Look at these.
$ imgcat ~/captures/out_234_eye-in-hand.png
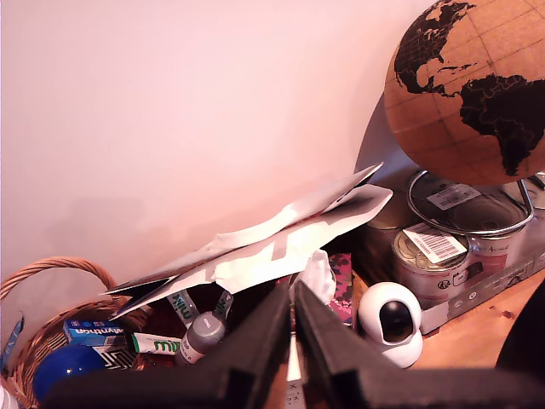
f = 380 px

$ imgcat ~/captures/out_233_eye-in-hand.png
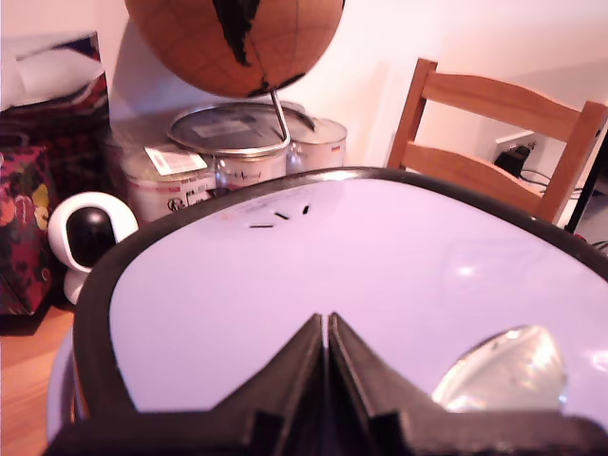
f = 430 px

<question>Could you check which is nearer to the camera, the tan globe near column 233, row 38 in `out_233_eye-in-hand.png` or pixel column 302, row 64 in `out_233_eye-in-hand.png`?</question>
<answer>the tan globe near column 233, row 38 in `out_233_eye-in-hand.png`</answer>
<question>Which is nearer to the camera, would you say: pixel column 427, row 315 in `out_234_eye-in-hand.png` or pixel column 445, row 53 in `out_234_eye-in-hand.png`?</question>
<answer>pixel column 445, row 53 in `out_234_eye-in-hand.png`</answer>
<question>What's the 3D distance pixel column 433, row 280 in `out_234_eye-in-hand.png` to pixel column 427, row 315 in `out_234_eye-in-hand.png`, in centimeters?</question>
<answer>5.9cm</answer>
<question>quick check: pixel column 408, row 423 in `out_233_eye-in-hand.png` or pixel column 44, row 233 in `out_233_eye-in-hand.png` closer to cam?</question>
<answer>pixel column 408, row 423 in `out_233_eye-in-hand.png`</answer>
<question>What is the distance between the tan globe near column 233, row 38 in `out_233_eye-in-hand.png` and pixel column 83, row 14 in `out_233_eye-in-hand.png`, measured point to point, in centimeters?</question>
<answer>26.7cm</answer>
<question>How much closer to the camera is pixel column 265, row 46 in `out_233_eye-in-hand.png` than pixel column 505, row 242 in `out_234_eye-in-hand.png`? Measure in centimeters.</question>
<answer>7.5cm</answer>
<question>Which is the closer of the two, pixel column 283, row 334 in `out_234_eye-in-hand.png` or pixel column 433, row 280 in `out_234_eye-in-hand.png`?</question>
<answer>pixel column 283, row 334 in `out_234_eye-in-hand.png`</answer>
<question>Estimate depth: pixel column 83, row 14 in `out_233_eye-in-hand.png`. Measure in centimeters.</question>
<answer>56.6cm</answer>
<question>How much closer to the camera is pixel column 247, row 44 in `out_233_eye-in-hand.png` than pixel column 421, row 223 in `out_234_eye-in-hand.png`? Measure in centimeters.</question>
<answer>12.8cm</answer>
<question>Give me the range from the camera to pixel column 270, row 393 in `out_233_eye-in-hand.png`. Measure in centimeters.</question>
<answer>8.5cm</answer>
